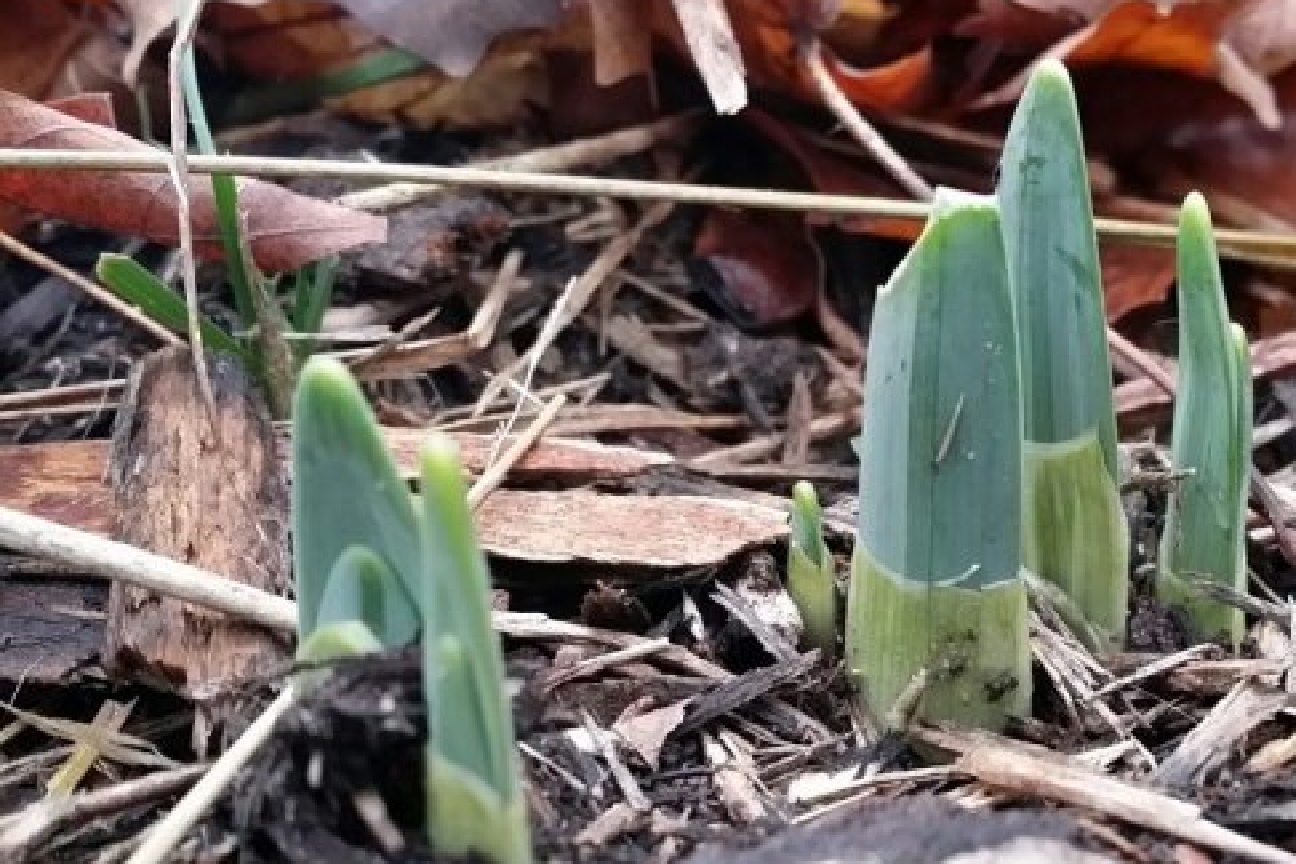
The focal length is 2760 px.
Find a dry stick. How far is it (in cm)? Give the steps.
Position in the image: (537, 161)
Endpoints: (345, 206), (697, 124)
Apparent size = sqrt((697 - 345)^2 + (206 - 124)^2) = 361 px
Real size: about 5.7 cm
Distance from the camera = focal length * real size / apparent size = 2760 * 5.7 / 361 = 43.6 cm
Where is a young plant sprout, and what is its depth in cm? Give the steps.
Position in the image: (1062, 361)
Endpoints: (1036, 73), (1100, 649)
Apparent size = sqrt((1100 - 1036)^2 + (649 - 73)^2) = 580 px
Real size: about 6.9 cm
Distance from the camera = focal length * real size / apparent size = 2760 * 6.9 / 580 = 32.8 cm
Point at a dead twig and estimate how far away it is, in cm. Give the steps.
Position in the image: (857, 121)
Endpoints: (801, 41), (921, 198)
Apparent size = sqrt((921 - 801)^2 + (198 - 41)^2) = 198 px
Real size: about 3.0 cm
Distance from the camera = focal length * real size / apparent size = 2760 * 3.0 / 198 = 41.8 cm
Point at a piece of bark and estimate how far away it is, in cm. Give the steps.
Position in the image: (196, 524)
Endpoints: (188, 353), (196, 697)
Apparent size = sqrt((196 - 188)^2 + (697 - 353)^2) = 344 px
Real size: about 4.4 cm
Distance from the camera = focal length * real size / apparent size = 2760 * 4.4 / 344 = 35.3 cm
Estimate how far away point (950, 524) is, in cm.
31.5
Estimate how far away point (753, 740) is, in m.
0.33
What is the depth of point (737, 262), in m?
0.43
